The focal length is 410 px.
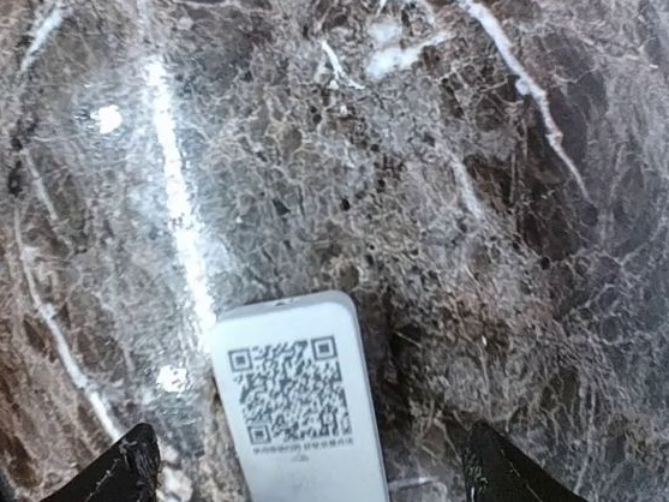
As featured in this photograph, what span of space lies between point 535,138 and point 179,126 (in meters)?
0.102

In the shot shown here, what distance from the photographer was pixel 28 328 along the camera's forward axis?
0.382 ft

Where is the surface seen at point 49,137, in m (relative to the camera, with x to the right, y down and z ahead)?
(-0.095, -0.038, 0.111)

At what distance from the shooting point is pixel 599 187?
10.4 centimetres

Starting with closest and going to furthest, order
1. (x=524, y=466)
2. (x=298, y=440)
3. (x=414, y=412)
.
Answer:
(x=524, y=466)
(x=298, y=440)
(x=414, y=412)

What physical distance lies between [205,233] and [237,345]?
0.036m

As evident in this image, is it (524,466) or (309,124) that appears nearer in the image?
(524,466)

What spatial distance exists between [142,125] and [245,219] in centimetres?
4.4

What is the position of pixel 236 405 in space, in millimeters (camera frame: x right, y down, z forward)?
(-23, 37, 91)

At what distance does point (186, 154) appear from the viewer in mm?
109

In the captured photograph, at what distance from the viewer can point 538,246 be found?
10.7 cm

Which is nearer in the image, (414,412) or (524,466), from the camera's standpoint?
(524,466)

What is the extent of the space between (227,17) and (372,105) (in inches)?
2.03

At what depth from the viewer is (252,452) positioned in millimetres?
92

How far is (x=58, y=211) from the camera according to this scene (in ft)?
0.370

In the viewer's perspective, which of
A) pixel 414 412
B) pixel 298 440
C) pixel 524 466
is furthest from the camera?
pixel 414 412

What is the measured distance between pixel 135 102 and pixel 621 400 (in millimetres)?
183

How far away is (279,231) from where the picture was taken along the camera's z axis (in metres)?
0.110

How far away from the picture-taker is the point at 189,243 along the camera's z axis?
11.1 centimetres

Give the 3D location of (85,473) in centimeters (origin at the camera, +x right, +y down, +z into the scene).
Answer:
(-4.9, 4.6, 6.4)

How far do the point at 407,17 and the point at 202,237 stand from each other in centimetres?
8.6

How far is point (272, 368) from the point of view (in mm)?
90
